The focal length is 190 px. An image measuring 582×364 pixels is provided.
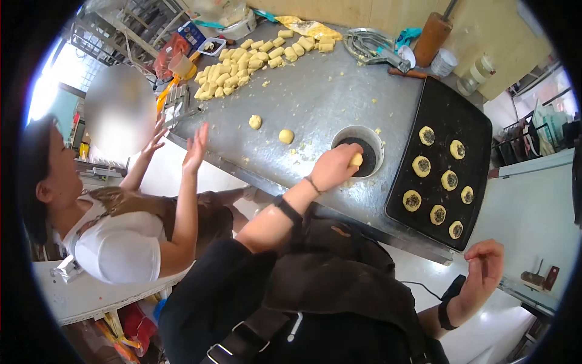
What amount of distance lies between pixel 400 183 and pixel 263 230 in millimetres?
445

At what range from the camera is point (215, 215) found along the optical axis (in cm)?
76.8

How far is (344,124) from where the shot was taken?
0.607 m

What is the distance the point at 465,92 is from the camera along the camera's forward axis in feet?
1.741

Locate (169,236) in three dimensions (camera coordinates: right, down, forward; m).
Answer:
(-0.415, 0.167, 0.451)

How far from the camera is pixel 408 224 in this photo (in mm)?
532

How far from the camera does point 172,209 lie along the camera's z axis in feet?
1.758

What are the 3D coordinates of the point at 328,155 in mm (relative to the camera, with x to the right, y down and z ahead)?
(51, -56, 394)

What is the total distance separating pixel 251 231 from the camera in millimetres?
354

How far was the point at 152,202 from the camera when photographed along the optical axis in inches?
15.29

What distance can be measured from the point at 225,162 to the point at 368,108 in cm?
55.0

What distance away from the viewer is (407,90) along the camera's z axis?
0.589 meters

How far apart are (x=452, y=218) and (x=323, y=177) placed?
20.62 inches

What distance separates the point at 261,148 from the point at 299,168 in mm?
158

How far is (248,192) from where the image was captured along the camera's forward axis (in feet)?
4.387

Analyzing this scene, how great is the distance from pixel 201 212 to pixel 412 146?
0.865 meters

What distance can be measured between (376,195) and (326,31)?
0.723 metres

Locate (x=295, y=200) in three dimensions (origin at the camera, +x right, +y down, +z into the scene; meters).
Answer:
(-0.018, 0.036, 0.371)
